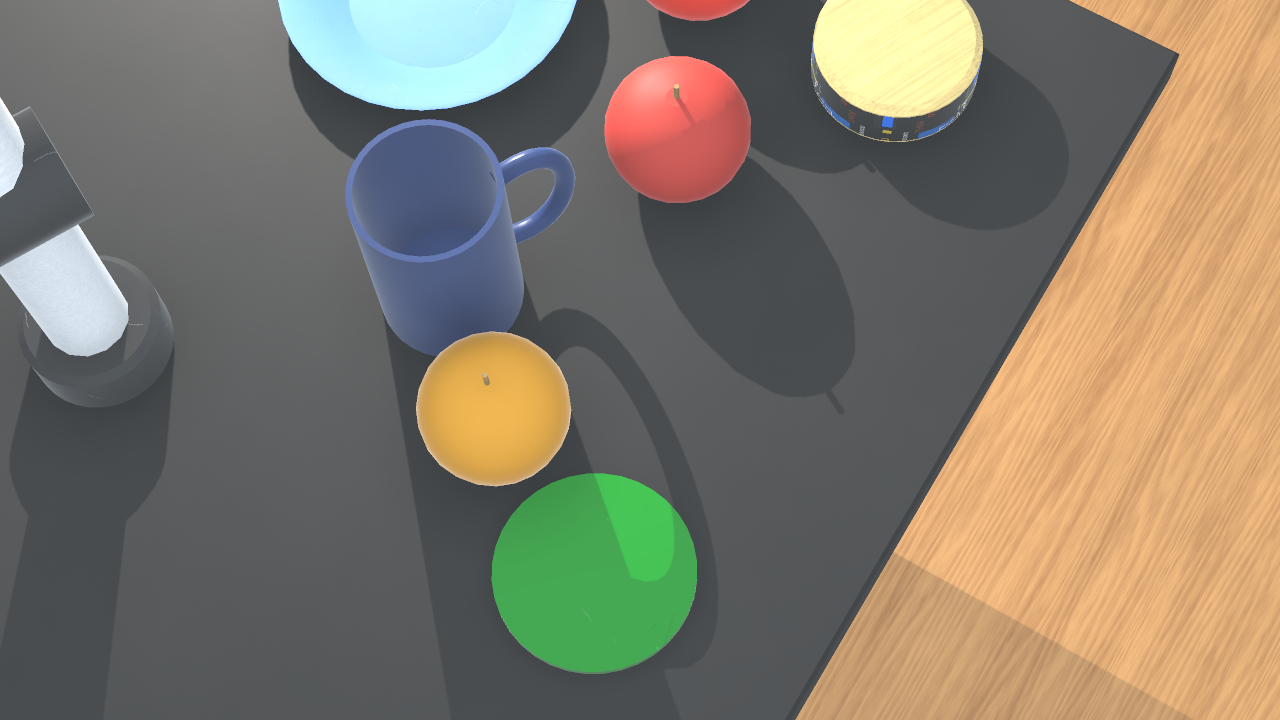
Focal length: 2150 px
Under 60 in from the camera, the point at (407,344)? Yes or no?
Answer: Yes
The can at (896,65) is how far from the camera? Give it in inches.
Answer: 42.0
How far off is the coaster at (594,573) from the can at (896,65)? Give it in inches.
Answer: 11.6
What distance is there between the point at (89,297) and the mug at (438,212)? Give it in inches.
Answer: 7.0
For this image, determine the depth of the mug at (438,212). Give it in inches.
Answer: 41.7
Give me the direct distance from the point at (77,295) to the point at (407,344). Give it in inches.
Answer: 6.6
How far away does the coaster at (594,573) sit from the point where this was shot? Give it in inches.
Answer: 39.6
